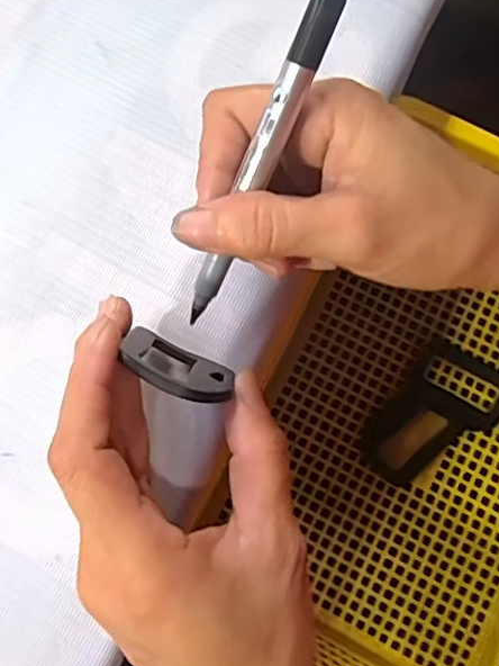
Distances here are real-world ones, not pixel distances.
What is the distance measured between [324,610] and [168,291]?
249 mm

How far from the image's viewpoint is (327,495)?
16.70 inches

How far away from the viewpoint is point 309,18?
0.18m

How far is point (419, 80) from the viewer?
59.3 cm

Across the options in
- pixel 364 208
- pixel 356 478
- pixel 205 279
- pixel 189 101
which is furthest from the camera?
pixel 356 478

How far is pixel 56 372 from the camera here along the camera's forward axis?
25.8 centimetres

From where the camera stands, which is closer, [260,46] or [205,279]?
[205,279]

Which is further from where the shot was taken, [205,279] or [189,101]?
[189,101]

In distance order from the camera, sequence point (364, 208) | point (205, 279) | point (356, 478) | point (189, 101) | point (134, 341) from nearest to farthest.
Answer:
point (364, 208) → point (205, 279) → point (134, 341) → point (189, 101) → point (356, 478)

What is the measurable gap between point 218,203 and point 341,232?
39mm

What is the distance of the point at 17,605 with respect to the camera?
0.811 ft

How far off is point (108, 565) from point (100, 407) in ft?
0.14

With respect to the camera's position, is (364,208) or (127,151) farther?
(127,151)

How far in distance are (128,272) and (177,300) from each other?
24mm

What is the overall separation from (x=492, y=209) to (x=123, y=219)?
144 millimetres

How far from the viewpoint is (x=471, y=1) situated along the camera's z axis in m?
0.55

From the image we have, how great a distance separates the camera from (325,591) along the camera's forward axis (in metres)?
0.42

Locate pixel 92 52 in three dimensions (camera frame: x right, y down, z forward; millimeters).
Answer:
(-72, -130, 280)

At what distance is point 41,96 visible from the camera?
275mm

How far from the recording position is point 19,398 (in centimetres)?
25.6

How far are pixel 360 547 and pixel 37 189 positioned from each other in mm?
292

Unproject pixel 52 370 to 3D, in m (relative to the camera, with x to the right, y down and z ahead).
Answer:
(-0.080, 0.015, 0.258)

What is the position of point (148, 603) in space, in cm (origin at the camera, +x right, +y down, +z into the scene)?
(-2.9, 7.3, 18.7)
